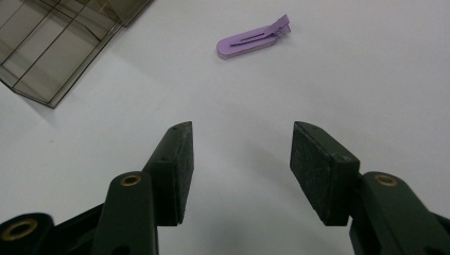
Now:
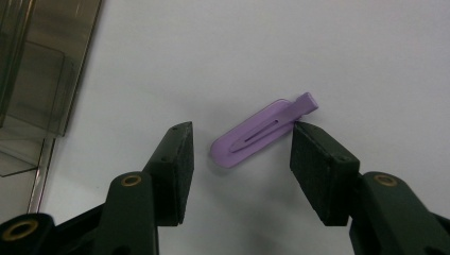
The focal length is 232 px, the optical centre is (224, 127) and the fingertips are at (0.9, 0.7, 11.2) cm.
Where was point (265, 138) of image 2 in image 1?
[255, 41]
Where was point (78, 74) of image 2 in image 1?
out of view
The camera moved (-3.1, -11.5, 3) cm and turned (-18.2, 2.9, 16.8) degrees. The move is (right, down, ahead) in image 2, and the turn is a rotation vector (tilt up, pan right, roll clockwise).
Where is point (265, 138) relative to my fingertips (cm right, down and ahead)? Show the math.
In image 1: (255, 41)
Lens distortion: small
With the camera's turn undone = (255, 41) rotated by (18.2, -2.9, -16.8) degrees = (205, -61)
Shift in y = -61 - 138 = -199 px
Pixels from centre = -61 - 127 = -188 px
Depth = (focal length × move down - pixels from centre × move ahead) / shift = (232 × (-11.5) - (-188) × 3) / (-199) = (-2668 - (-564)) / (-199) = -2104 / (-199) = 10.6 cm
Right of the camera = (x - centre x) × depth / focal length = (265 - 224) × 10.6 / 232 = 1.9 cm
Down from the camera = (y - centre y) × depth / focal length = (138 - 127) × 10.6 / 232 = 0.5 cm
From the fingertips = (right, down, depth) - fingertips = (1.9, 0.5, 10.6) - (0.9, 0.7, 11.2) = (1.0, -0.2, -0.6) cm
If I closed now, would that point be between the fingertips? yes
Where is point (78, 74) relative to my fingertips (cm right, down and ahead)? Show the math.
In image 1: out of view, so can't triangulate
Estimated depth ≈ 12.1 cm
Right of the camera = (x - centre x) × depth / focal length = (78 - 224) × 12.1 / 232 = -7.6 cm
Down from the camera = (y - centre y) × depth / focal length = (74 - 127) × 12.1 / 232 = -2.8 cm
From the fingertips = (right, down, depth) - fingertips = (-7.6, -2.8, 12.1) - (0.9, 0.7, 11.2) = (-8.5, -3.5, 0.9) cm
If I closed now, would that point be between the fingertips? no
